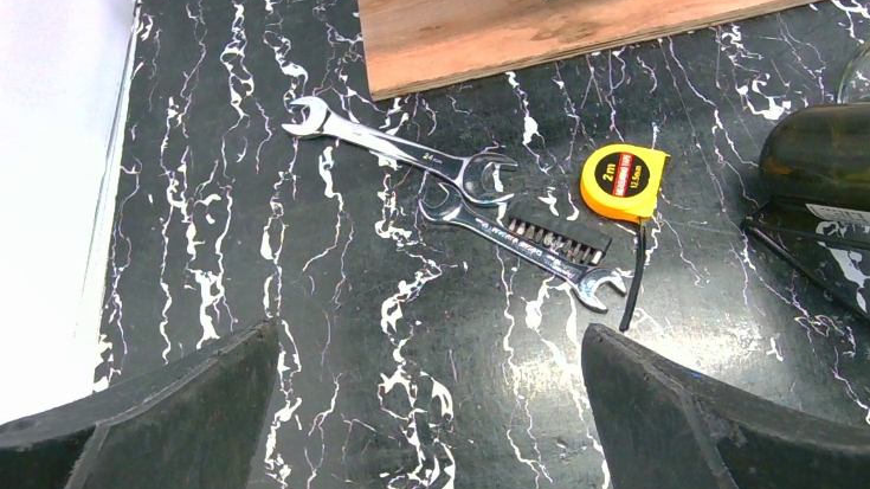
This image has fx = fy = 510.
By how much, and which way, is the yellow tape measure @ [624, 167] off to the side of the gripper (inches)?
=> I'd say 5.6 inches right.
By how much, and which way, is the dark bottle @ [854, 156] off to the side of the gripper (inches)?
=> I'd say 9.4 inches right.
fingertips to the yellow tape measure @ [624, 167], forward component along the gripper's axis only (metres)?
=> Around 0.223 metres forward.
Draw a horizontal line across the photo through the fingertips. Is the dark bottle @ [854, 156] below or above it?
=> The dark bottle @ [854, 156] appears above the fingertips in the photo.
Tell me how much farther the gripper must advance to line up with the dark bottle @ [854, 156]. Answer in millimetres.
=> The dark bottle @ [854, 156] is 151 millimetres ahead.
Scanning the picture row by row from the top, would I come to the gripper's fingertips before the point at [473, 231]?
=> No.
